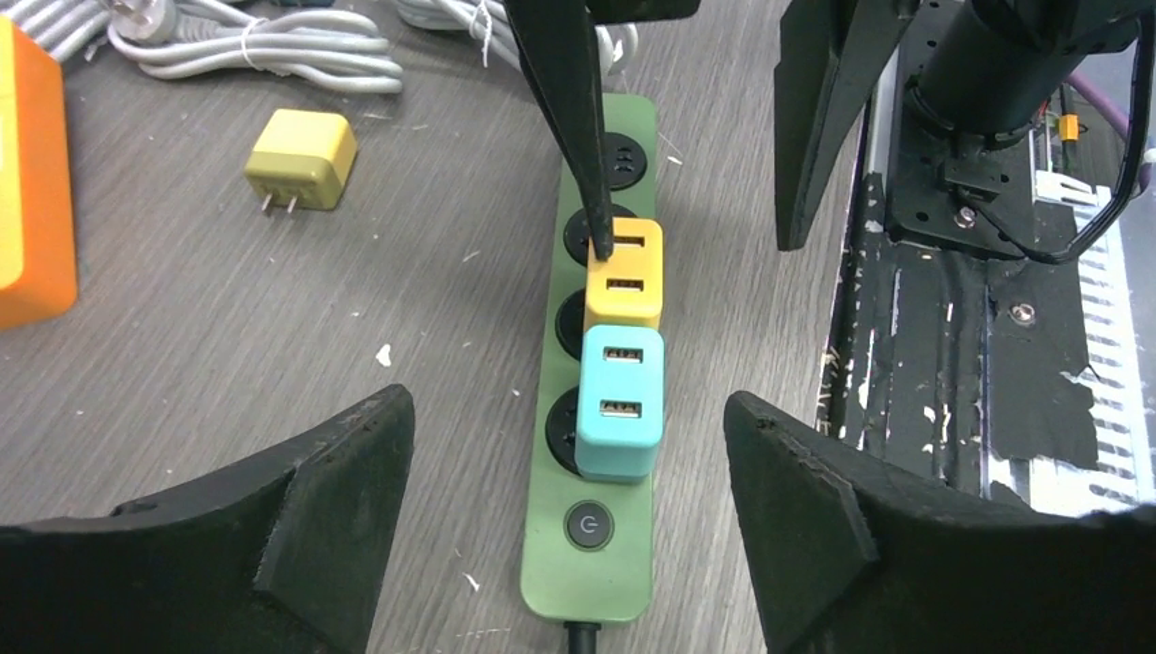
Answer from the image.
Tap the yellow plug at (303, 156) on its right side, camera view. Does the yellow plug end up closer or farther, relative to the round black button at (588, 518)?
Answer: Farther
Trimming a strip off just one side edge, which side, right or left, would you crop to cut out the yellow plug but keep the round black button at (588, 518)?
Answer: Left
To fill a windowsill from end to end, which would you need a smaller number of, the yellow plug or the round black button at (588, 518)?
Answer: The yellow plug
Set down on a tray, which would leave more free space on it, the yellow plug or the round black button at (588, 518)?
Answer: The round black button
